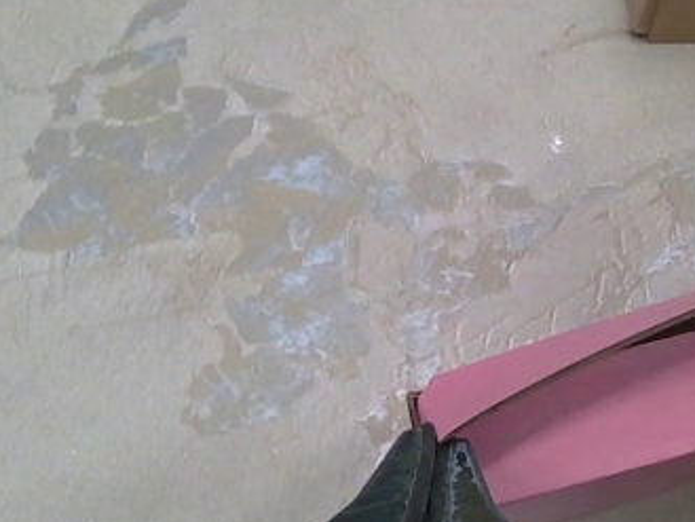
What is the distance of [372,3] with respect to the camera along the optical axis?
308 mm

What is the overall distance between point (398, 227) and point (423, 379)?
0.169 feet

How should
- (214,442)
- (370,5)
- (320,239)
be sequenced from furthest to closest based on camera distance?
(370,5)
(320,239)
(214,442)

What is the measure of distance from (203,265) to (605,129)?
0.455 feet

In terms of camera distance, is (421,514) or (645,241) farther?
(645,241)

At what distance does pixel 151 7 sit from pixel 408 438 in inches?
8.92

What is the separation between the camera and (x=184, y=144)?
28.8 cm

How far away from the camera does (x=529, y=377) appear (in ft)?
0.494

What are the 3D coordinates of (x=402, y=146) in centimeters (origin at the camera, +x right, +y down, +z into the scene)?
(1.9, -3.8, 27.9)

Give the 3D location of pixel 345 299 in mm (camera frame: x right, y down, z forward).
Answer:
(0, 12, 256)

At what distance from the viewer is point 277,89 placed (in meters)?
0.294

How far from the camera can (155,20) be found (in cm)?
31.3

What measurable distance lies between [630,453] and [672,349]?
0.89 inches

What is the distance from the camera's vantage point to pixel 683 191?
10.23 inches

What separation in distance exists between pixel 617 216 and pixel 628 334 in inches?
4.50

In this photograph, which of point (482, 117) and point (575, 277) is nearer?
point (575, 277)

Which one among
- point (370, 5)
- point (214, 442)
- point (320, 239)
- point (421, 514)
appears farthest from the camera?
point (370, 5)

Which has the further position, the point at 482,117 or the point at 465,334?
the point at 482,117

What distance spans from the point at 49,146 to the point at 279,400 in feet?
0.393

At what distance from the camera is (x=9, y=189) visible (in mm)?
287

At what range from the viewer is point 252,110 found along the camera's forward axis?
0.291 metres

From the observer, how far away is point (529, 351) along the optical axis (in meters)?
0.155

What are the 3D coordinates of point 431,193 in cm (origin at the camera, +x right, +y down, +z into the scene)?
(2.8, -2.2, 26.9)
